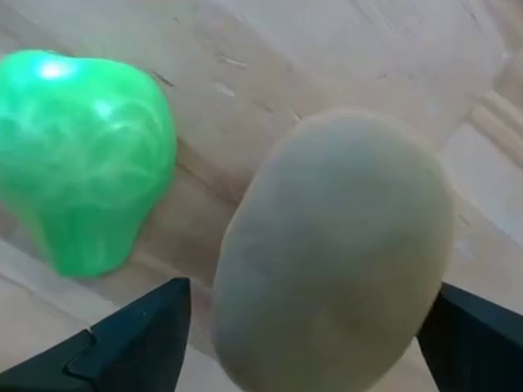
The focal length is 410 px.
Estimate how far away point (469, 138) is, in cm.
11.9
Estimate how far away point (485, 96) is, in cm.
11.6
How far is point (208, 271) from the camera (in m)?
0.124
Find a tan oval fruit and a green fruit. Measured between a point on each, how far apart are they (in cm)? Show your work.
Tan oval fruit: pixel (338, 243), depth ~ 7.8 cm
Green fruit: pixel (74, 138), depth ~ 9.1 cm
Gap across the image ~ 6.1 cm
Depth gap = 9.1 - 7.8 = 1.3 cm
Straight-line distance = sqrt(gap across the image**2 + depth gap**2) = sqrt(6.1**2 + 1.3**2) = 6.2 cm
